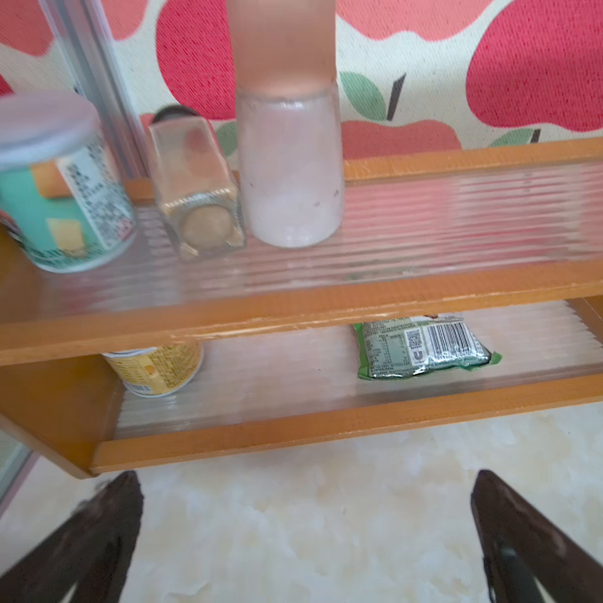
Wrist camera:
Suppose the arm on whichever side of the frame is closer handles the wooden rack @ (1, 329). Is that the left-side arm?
Yes.
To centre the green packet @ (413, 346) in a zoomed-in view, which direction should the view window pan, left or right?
Right.
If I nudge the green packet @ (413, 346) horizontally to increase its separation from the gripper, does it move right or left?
Right.
